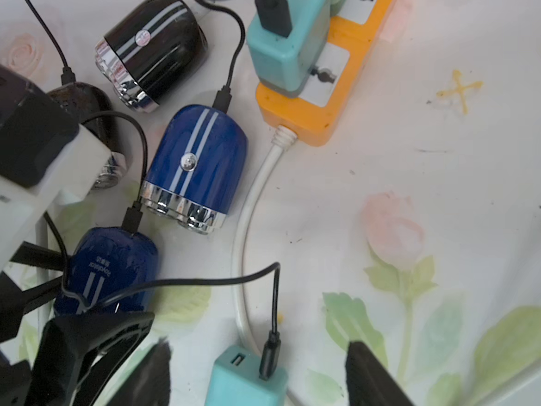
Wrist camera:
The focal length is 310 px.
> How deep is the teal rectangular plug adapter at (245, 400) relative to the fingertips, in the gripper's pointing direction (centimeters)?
3.7
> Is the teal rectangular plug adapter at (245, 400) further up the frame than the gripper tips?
No
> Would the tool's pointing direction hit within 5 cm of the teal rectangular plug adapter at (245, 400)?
No
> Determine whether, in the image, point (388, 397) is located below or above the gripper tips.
Below
